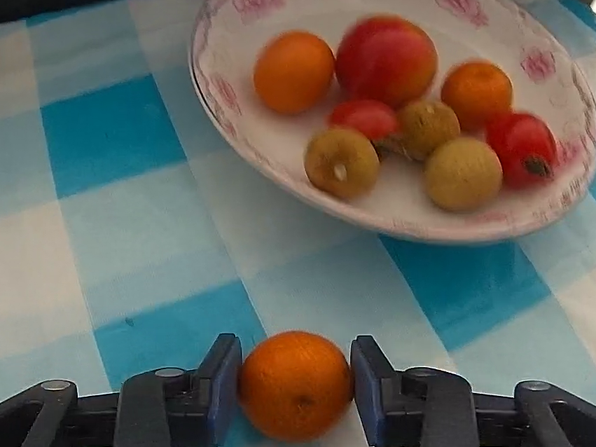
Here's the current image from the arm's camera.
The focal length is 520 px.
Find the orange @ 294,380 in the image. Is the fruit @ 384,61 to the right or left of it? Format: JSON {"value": "right"}
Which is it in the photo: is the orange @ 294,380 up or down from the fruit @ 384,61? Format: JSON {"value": "down"}
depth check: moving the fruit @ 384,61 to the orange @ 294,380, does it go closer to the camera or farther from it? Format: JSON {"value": "closer"}
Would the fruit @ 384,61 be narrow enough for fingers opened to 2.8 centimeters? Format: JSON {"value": false}
